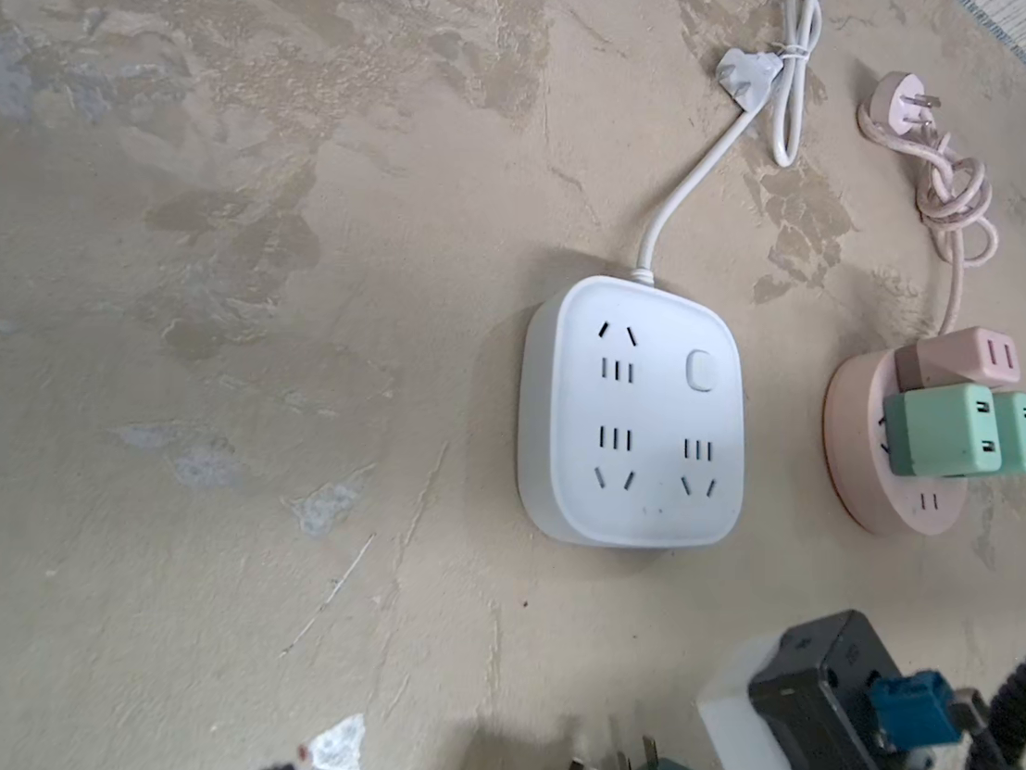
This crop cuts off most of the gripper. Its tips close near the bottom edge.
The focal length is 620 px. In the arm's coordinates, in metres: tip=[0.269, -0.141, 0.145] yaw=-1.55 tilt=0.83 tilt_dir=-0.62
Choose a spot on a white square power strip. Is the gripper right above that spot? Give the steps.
White square power strip: pixel (628, 470)
Going straight down, the gripper lands at: (364, 602)
Error right in the picture ~ 0.087 m
Error up in the picture ~ 0.041 m
Picture right, in the arm's axes = (cos(yaw), sin(yaw)) = (cos(-1.55), sin(-1.55)) = (0.021, -1.000)
Picture up, in the arm's axes = (-sin(yaw), cos(yaw)) = (1.000, 0.021)
Move = error right * picture right + error up * picture up = 0.087 * (0.021, -1.000) + 0.041 * (1.000, 0.021) = (0.043, -0.086) m
Target = tip + move = (0.269, -0.141) + (0.043, -0.086) = (0.312, -0.227) m
Length of the move = sqrt(0.043**2 + (-0.086)**2) = 0.096 m
Lined up (within 0.02 m)? 0.096 >= 0.02, so no
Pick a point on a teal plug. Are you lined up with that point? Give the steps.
Teal plug: pixel (943, 438)
Going straight down, the gripper lands at: (364, 602)
Error right in the picture ~ 0.261 m
Error up in the picture ~ 0.058 m
Picture right, in the arm's axes = (cos(yaw), sin(yaw)) = (cos(-1.55), sin(-1.55)) = (0.021, -1.000)
Picture up, in the arm's axes = (-sin(yaw), cos(yaw)) = (1.000, 0.021)
Move = error right * picture right + error up * picture up = 0.261 * (0.021, -1.000) + 0.058 * (1.000, 0.021) = (0.063, -0.260) m
Target = tip + move = (0.269, -0.141) + (0.063, -0.260) = (0.332, -0.401) m
Length of the move = sqrt(0.063**2 + (-0.260)**2) = 0.268 m
Lined up (within 0.02 m)? 0.268 >= 0.02, so no
